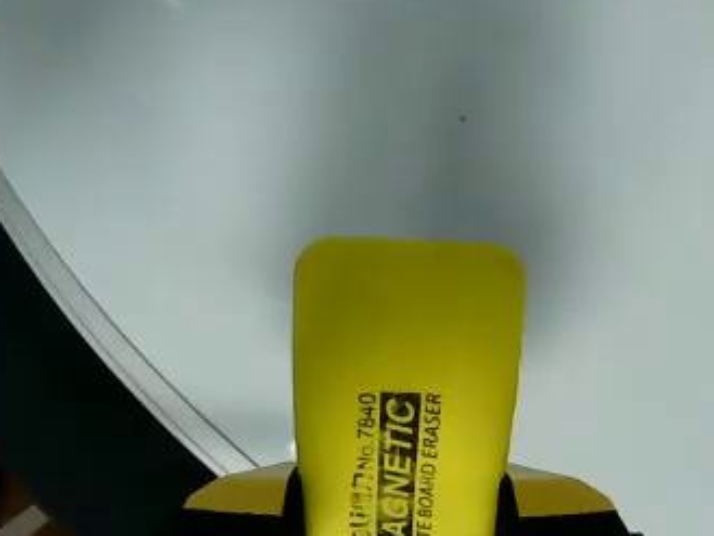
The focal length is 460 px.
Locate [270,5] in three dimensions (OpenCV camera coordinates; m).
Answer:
(-0.040, -0.112, 0.172)

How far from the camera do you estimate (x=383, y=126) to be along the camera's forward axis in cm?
17.0

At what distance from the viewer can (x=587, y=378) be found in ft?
0.545

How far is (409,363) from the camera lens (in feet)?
0.277

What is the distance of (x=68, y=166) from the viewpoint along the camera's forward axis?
18.0 centimetres

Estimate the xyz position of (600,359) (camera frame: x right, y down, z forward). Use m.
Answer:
(0.099, 0.037, 0.166)

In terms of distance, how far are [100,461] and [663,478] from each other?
270 millimetres

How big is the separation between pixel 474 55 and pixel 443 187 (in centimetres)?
5.7

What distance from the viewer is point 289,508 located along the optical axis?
3.22 inches

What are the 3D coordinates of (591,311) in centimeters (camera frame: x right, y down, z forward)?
(9.3, 1.7, 16.5)

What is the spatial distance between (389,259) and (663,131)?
157mm

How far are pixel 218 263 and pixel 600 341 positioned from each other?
0.514ft

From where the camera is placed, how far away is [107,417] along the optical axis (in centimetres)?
18.2

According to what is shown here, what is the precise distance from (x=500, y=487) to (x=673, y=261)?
0.139m

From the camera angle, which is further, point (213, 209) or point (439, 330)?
point (213, 209)

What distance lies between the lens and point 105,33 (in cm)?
17.8

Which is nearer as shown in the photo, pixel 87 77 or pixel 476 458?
pixel 476 458

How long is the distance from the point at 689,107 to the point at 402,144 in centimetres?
13.6

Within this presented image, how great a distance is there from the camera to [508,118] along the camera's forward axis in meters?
0.166

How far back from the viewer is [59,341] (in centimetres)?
18.3

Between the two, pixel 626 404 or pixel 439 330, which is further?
pixel 626 404
